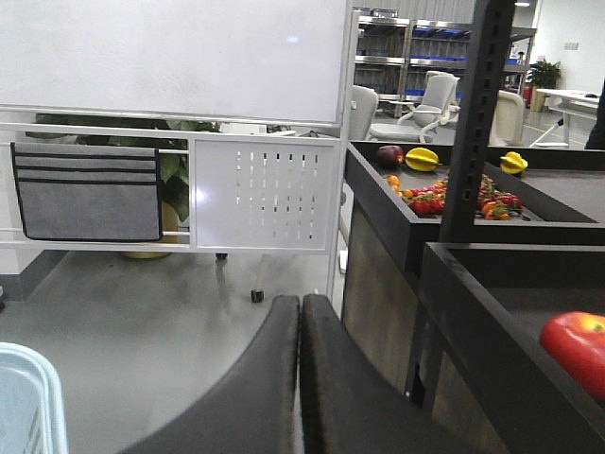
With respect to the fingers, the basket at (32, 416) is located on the left.
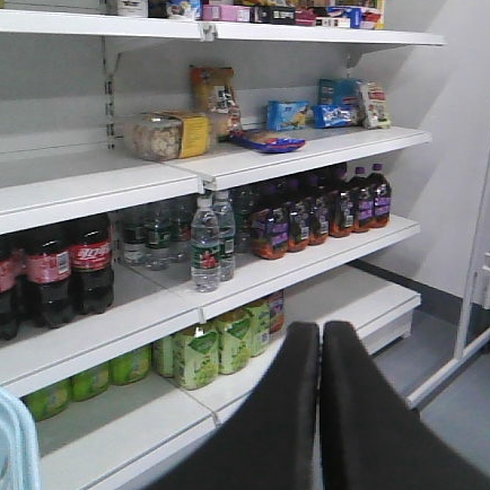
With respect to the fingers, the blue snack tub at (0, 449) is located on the left.
